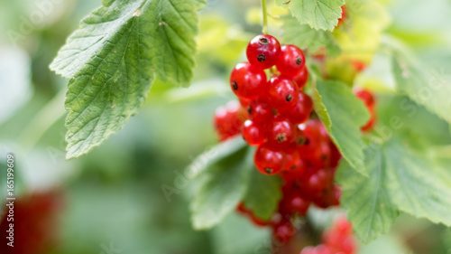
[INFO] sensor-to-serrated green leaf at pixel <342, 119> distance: 192 millimetres
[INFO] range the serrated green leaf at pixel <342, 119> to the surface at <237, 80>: 34 millimetres
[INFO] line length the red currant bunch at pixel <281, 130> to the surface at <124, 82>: 45 millimetres
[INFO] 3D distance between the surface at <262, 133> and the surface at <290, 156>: 12 millimetres
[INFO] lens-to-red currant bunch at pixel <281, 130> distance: 185 millimetres
